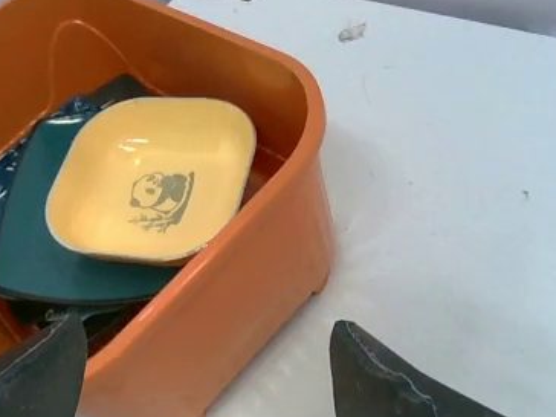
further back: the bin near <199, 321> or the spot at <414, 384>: The bin near <199, 321>.
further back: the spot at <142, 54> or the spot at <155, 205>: The spot at <142, 54>.
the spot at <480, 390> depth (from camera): 15.8 in.
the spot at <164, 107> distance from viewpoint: 18.0 in.
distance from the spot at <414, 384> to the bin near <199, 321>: 10.0 in.
